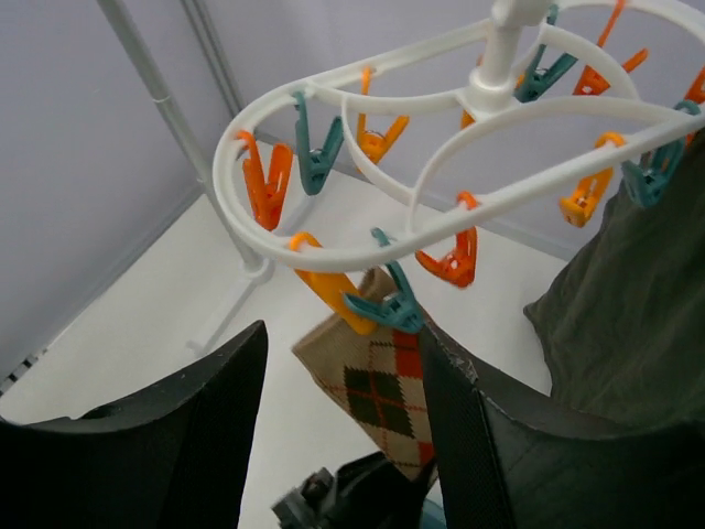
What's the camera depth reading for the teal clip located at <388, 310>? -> 214 millimeters.
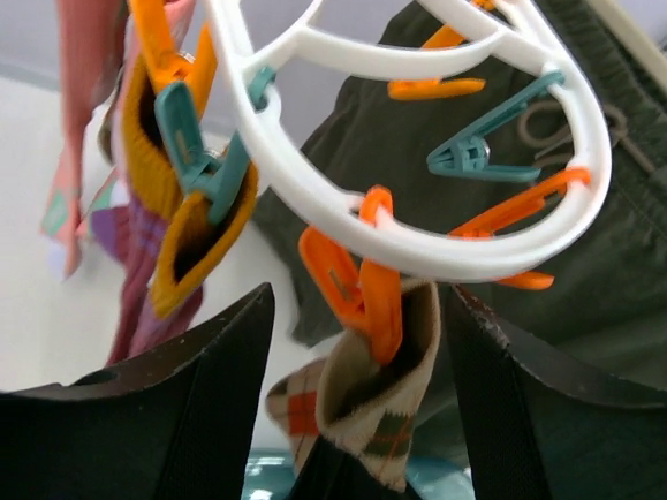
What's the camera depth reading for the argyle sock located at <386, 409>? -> 155 millimeters.
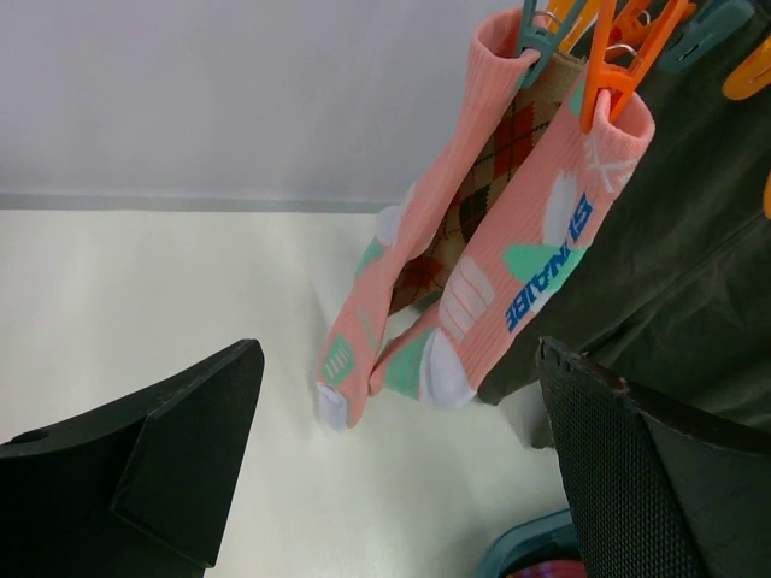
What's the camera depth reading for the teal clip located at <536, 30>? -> 217 millimeters.
